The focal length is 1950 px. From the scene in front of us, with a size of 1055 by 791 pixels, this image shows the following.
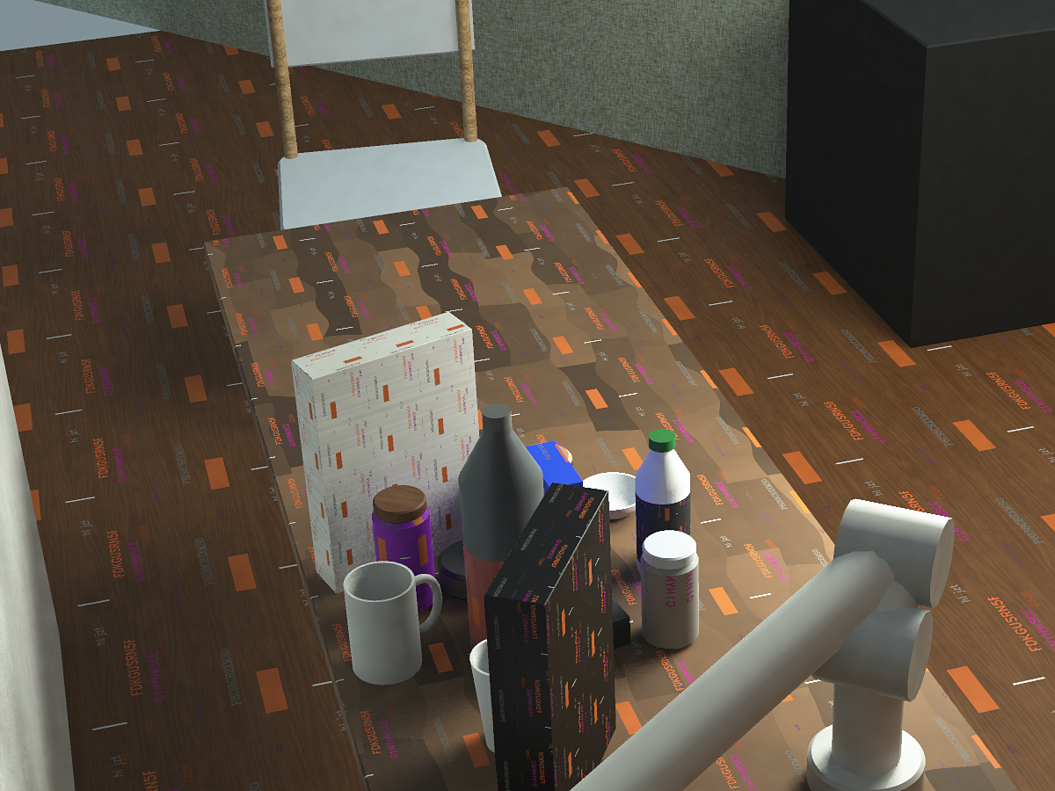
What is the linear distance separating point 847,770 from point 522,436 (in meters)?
0.79

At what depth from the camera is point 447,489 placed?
227.7 cm

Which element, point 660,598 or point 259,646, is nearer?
point 660,598

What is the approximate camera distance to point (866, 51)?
4142 mm

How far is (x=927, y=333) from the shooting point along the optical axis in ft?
13.70

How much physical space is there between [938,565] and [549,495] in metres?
0.37

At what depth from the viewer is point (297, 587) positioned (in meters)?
3.51

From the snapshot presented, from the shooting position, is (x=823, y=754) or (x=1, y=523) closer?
(x=823, y=754)

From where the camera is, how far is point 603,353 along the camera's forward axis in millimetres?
2736

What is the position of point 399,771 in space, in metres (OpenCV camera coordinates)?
(-0.130, 0.382, 1.976)

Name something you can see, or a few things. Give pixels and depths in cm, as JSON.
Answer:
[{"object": "box", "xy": [553, 645], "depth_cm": 175.6}]

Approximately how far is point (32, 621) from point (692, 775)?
1292 millimetres

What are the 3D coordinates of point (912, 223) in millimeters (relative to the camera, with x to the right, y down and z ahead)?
(803, -359, 4063)

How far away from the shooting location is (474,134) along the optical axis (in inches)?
161.57

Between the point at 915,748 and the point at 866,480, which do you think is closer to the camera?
the point at 915,748

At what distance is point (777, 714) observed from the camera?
202.7cm

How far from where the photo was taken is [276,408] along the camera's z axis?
8.674ft

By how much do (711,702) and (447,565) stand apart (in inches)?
21.60
